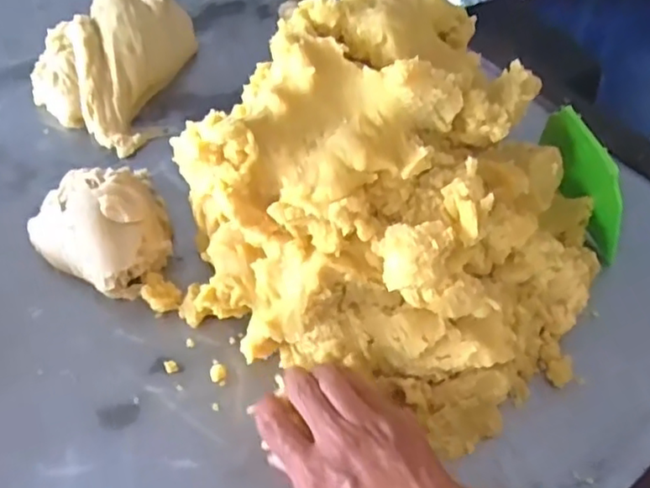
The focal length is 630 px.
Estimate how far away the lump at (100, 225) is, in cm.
50.0
